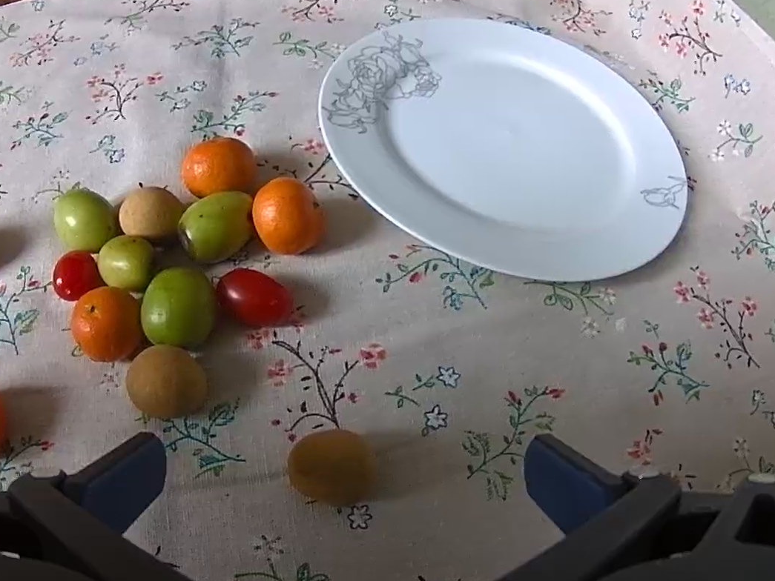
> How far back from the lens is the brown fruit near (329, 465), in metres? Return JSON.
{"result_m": 0.174}
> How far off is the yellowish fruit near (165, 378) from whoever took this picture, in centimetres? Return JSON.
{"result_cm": 18.6}
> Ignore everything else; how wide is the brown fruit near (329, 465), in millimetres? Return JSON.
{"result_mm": 29}
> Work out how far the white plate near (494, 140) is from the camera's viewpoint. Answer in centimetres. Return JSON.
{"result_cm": 27.7}
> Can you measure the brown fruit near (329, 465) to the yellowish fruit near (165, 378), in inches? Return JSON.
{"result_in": 2.5}
